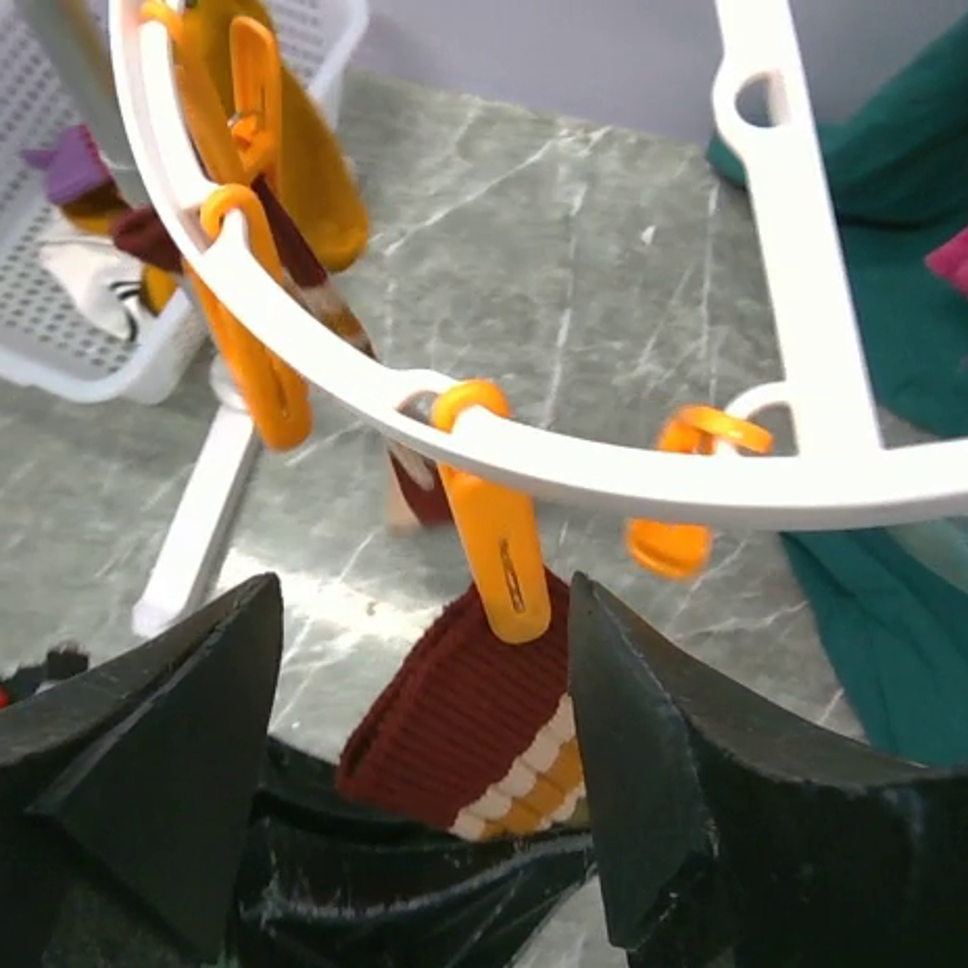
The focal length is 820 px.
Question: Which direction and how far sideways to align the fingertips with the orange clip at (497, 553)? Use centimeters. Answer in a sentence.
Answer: Compared with the fingertips, the orange clip at (497, 553) sits off to the side by 1.5 centimeters right.

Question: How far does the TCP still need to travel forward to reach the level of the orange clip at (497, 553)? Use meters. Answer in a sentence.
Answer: Along where the gripper points, the separation between its tips and the orange clip at (497, 553) is 0.021 meters.

